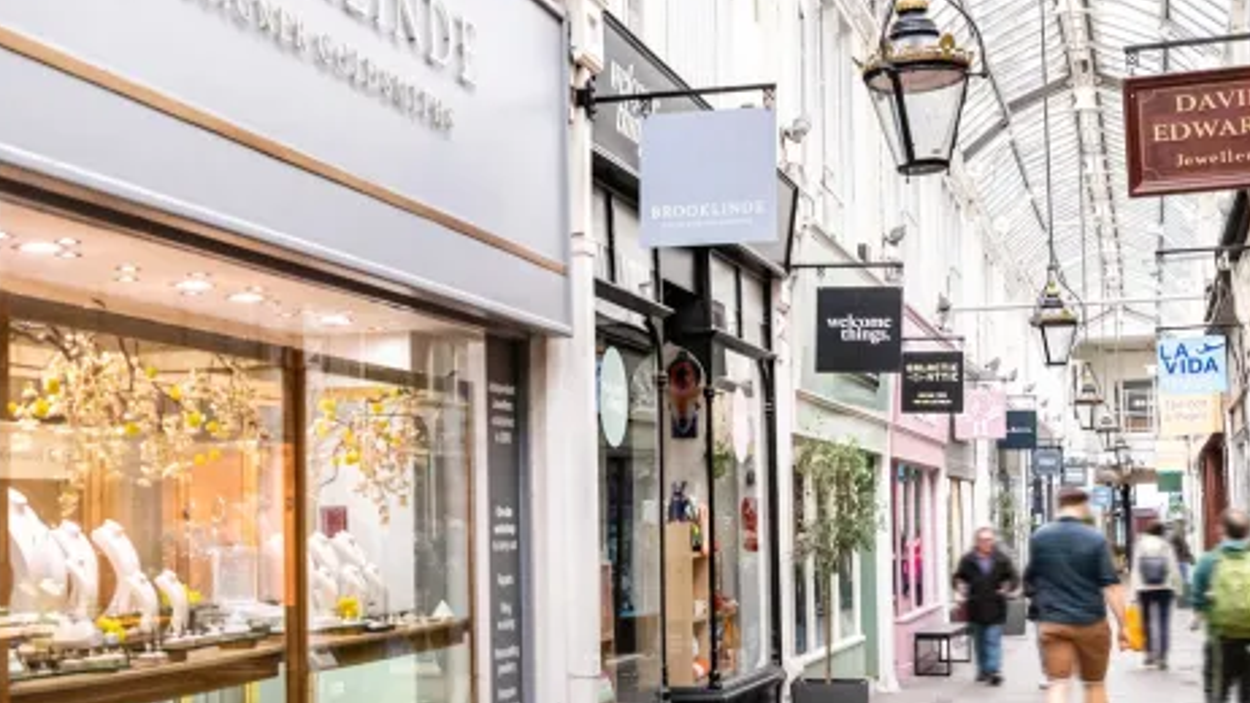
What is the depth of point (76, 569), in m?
4.959
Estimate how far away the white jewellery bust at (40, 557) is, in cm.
459.0
